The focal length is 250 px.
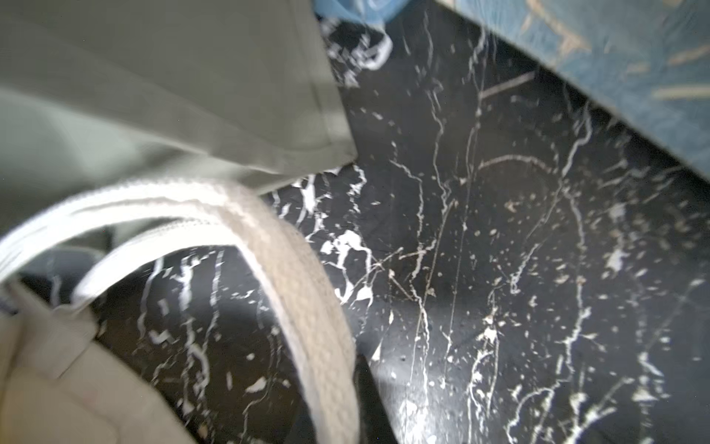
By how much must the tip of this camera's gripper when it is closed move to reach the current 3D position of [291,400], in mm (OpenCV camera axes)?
(-33, 50, 57)

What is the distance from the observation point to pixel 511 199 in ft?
0.436

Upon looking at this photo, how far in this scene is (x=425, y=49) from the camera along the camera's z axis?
0.474 feet

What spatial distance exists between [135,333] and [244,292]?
0.092 meters

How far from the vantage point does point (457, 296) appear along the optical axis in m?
0.136

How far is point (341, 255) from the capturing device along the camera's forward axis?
15.1 centimetres

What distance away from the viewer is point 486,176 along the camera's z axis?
136mm

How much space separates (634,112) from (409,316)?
0.140 metres

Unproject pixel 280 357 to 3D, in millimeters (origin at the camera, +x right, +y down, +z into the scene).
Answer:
(-40, 77, 155)

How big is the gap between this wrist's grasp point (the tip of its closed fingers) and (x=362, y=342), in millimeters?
53

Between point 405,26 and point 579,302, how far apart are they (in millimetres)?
170

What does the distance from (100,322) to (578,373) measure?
307 mm

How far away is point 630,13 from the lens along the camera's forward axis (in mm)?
103

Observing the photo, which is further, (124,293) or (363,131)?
(124,293)

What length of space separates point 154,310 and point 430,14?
253 millimetres

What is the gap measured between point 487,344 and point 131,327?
236mm

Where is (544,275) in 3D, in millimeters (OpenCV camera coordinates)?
(104, 25, 129)

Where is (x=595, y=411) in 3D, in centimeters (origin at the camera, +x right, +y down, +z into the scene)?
(12.4, 8.6, 12.2)

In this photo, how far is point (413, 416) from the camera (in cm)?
13.8

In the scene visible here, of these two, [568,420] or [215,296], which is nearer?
[568,420]

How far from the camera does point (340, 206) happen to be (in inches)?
5.98

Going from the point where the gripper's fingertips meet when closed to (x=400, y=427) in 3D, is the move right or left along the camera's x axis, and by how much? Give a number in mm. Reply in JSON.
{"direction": "right", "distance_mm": 31}

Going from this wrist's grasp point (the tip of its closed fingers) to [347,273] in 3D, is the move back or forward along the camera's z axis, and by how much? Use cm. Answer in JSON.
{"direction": "forward", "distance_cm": 5.4}

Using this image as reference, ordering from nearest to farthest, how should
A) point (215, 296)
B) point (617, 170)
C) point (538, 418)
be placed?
point (538, 418), point (617, 170), point (215, 296)

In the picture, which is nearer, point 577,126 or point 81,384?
point 577,126

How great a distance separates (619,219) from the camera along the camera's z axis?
123 millimetres

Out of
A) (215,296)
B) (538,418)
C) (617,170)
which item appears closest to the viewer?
(538,418)
